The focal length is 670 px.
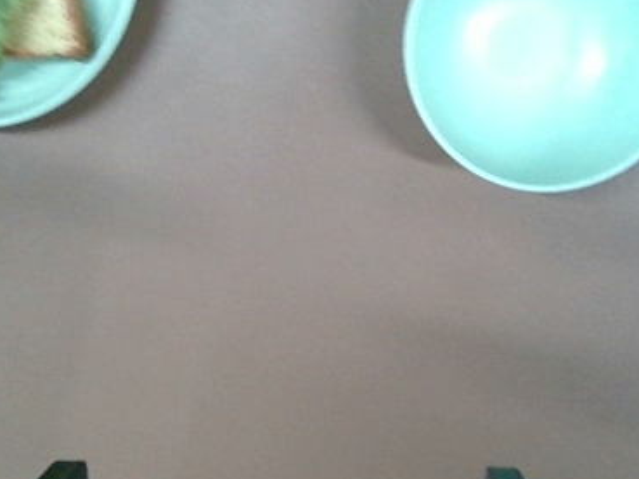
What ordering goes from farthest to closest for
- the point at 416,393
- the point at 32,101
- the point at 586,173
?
the point at 416,393
the point at 32,101
the point at 586,173

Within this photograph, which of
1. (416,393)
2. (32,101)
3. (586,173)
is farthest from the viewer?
(416,393)

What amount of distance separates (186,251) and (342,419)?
141 millimetres

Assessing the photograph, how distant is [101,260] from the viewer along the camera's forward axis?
40.7 centimetres

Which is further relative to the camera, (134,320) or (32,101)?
(134,320)

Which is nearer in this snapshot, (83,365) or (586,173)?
(586,173)

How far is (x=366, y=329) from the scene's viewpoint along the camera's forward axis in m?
0.403

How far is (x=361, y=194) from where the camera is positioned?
386 millimetres

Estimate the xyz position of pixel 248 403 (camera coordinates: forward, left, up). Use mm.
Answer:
(420, 44, -103)

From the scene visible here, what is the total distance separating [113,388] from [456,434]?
218 mm

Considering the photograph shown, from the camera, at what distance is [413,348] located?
403mm

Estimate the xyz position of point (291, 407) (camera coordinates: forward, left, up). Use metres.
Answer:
(0.418, 0.017, -0.105)

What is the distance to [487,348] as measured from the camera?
1.309 ft

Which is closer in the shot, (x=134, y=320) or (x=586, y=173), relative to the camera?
(x=586, y=173)

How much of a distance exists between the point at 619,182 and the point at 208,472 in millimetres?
308

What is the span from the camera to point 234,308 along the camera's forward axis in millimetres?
407

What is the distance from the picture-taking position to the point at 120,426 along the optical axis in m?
0.432

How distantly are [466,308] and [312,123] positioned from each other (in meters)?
0.140

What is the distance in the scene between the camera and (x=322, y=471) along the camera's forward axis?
426mm

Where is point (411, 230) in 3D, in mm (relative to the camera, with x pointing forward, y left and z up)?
(388, -53, 5)

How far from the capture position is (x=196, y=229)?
39.8cm

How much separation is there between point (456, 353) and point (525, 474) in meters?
0.093

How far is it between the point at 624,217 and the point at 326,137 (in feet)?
0.571
